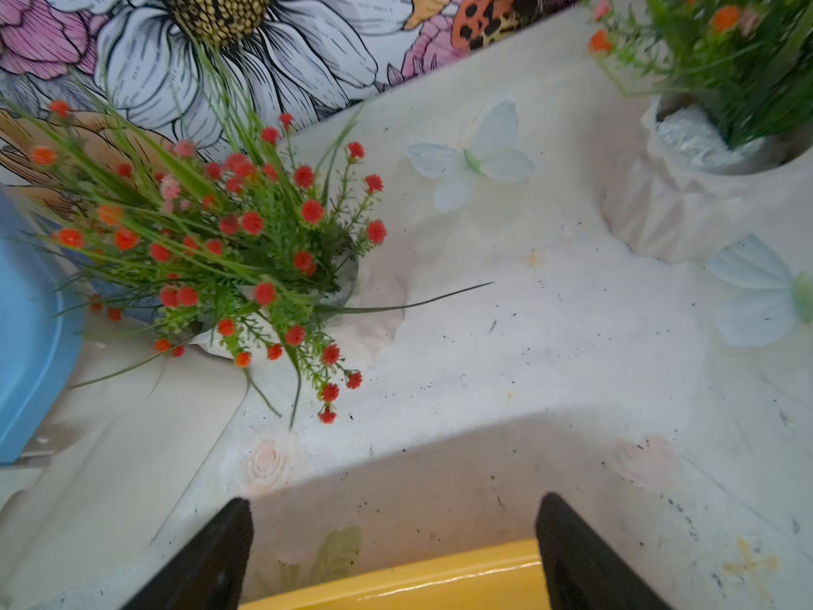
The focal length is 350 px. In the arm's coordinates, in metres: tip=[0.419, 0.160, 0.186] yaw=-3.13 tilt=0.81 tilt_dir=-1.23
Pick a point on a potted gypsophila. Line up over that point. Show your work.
Potted gypsophila: pixel (768, 59)
Where the gripper would land: (470, 456)
Gap right in the picture ≈ 0.153 m
Gap up in the picture ≈ 0.167 m
Picture right, in the arm's axes = (cos(yaw), sin(yaw)) = (cos(-3.13), sin(-3.13)) = (-1.000, -0.012)
Picture up, in the arm's axes = (-sin(yaw), cos(yaw)) = (0.012, -1.000)
Move = gap right * picture right + gap up * picture up = 0.153 * (-1.000, -0.012) + 0.167 * (0.012, -1.000) = (-0.151, -0.169) m
New position = tip + move = (0.419, 0.160) + (-0.151, -0.169) = (0.268, -0.009) m
Length of the move = sqrt((-0.151)^2 + (-0.169)^2) = 0.227 m
Lined up already (within 0.02 m)? 0.227 >= 0.02, so no
